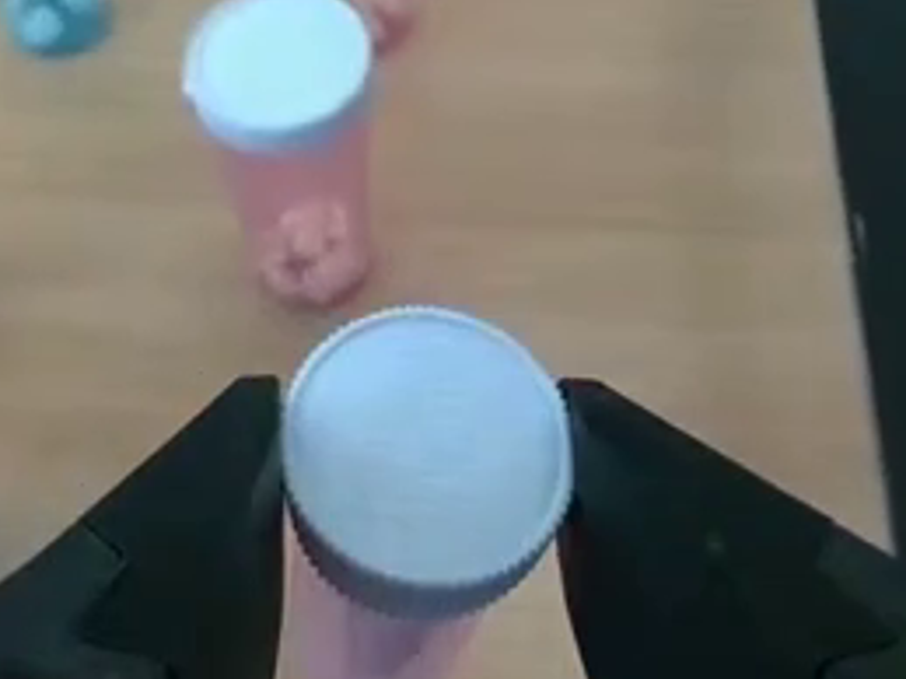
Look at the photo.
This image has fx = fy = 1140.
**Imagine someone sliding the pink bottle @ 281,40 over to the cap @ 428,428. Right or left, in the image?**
right

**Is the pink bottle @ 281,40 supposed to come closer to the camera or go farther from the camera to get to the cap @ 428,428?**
closer

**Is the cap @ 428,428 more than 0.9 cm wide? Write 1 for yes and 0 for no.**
1

